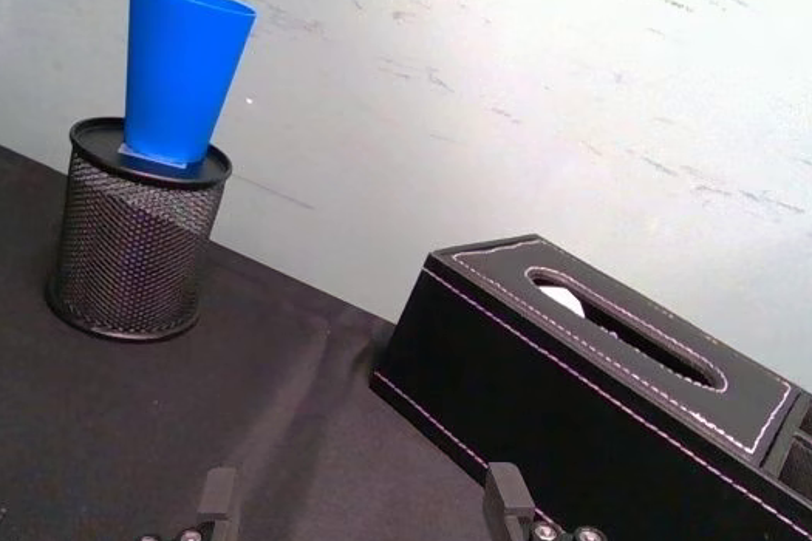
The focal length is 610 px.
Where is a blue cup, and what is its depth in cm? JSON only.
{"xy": [189, 33], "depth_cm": 27.9}
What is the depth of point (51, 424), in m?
0.268
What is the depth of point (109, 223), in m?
0.298
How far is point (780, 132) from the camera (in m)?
0.522
